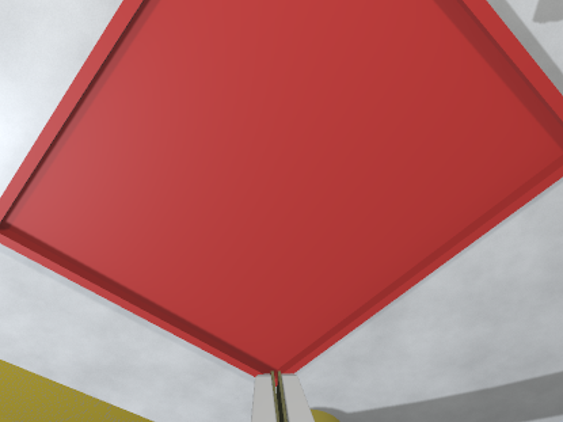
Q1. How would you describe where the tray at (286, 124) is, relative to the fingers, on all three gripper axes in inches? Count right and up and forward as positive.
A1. (0.9, 0.7, 6.4)

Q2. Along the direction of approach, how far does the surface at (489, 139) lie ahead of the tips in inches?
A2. 6.5

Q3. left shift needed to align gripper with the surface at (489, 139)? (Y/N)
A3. N

